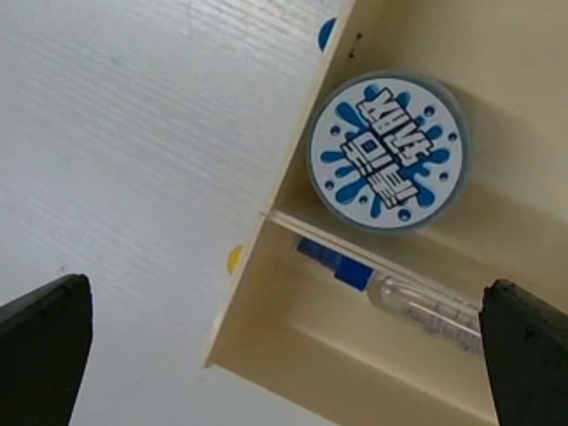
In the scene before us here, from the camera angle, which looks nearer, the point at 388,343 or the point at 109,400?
the point at 388,343

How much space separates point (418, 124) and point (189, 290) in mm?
170

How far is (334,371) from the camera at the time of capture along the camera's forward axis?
13.13 inches

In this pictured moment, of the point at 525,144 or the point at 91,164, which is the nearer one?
the point at 525,144

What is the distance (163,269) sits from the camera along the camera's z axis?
1.221ft

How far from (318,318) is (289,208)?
3.60 inches

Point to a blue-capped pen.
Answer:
(409, 295)

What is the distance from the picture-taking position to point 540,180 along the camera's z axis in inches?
12.44

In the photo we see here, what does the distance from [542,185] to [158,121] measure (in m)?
0.193

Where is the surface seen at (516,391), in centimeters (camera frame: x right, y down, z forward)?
(4.2, 3.2, 12.1)

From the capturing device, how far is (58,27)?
36.0 centimetres

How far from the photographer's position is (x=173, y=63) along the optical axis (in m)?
0.349

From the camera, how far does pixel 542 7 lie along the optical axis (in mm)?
302

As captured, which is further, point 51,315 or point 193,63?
point 193,63

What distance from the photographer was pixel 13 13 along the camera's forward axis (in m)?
0.364

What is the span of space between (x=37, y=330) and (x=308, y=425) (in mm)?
271

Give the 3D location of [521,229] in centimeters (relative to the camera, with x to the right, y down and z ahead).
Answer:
(11.3, 0.8, 32.2)

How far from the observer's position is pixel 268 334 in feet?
1.122
